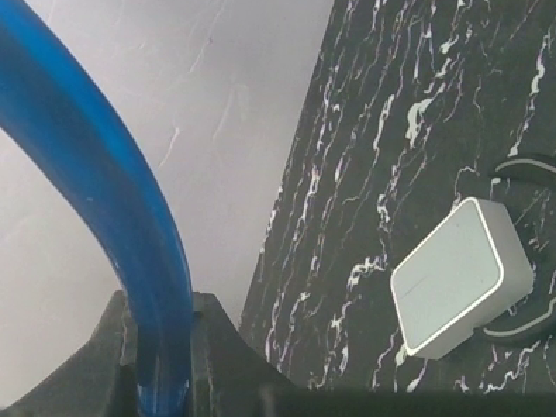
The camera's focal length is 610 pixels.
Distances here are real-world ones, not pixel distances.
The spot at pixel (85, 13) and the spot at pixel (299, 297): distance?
42.3 centimeters
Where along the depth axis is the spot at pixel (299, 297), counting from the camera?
68.5 centimeters
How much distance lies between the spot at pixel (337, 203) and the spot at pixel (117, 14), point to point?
35.6 centimeters
